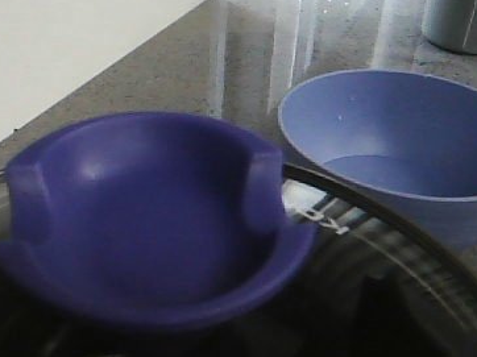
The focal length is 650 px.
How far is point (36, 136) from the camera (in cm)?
49.4
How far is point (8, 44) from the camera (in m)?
0.47
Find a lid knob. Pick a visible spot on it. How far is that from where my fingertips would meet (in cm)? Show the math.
Where the fingertips would meet: pixel (155, 318), depth ~ 11.6 cm
Lid knob: pixel (156, 219), depth ~ 13.1 cm
Forward = object depth - fingertip depth = 13.1 - 11.6 = 1.5 cm
Right of the fingertips ~ 0.0 cm
Down from the fingertips ~ -1.6 cm
Straight-line distance = sqrt(forward**2 + right**2 + down**2) = sqrt(1.5**2 + 0.0**2 + (-1.6)**2) = 2.2 cm
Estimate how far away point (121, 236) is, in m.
0.13
